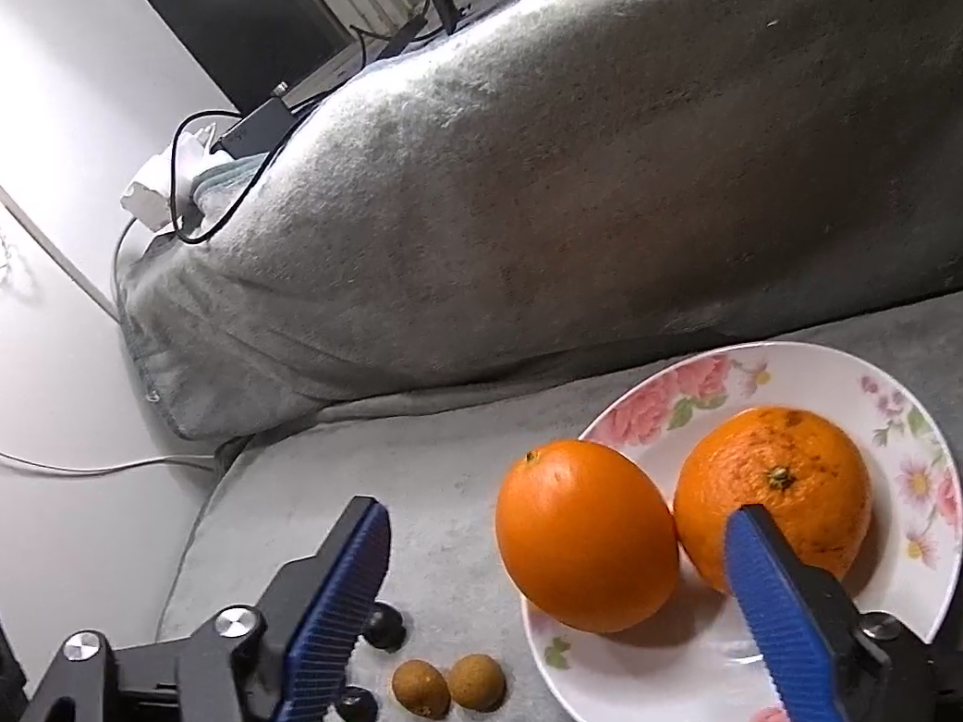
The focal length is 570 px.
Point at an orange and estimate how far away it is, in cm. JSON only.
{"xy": [587, 535], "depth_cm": 19.0}
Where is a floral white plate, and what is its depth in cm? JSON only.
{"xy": [679, 690], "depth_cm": 18.8}
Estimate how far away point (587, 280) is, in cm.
27.6
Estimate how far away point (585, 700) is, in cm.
18.9
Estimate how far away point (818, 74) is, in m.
0.180
